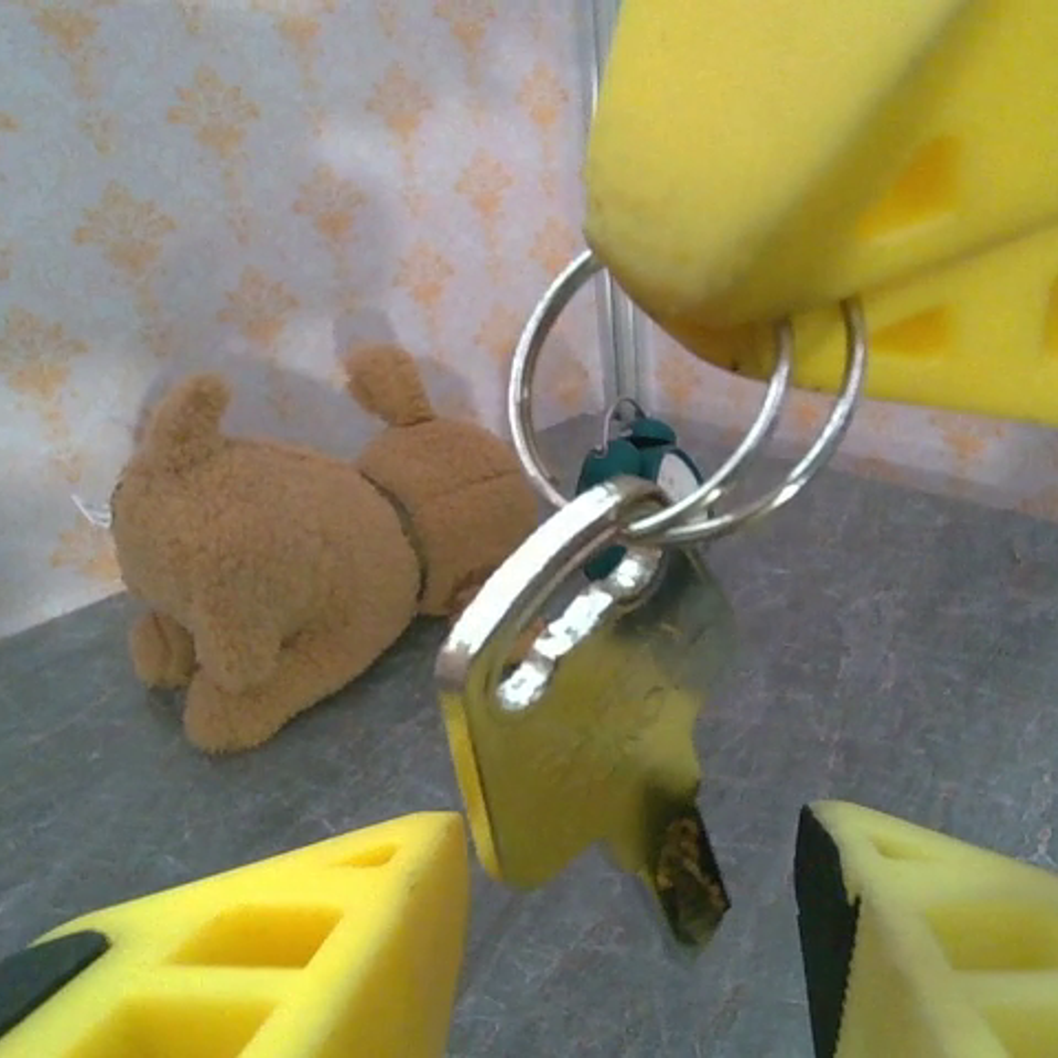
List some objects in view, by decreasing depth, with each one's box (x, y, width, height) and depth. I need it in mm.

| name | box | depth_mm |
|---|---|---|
| dark green keychain | [575, 399, 130, 181] | 516 |
| brown teddy bear | [110, 344, 428, 410] | 388 |

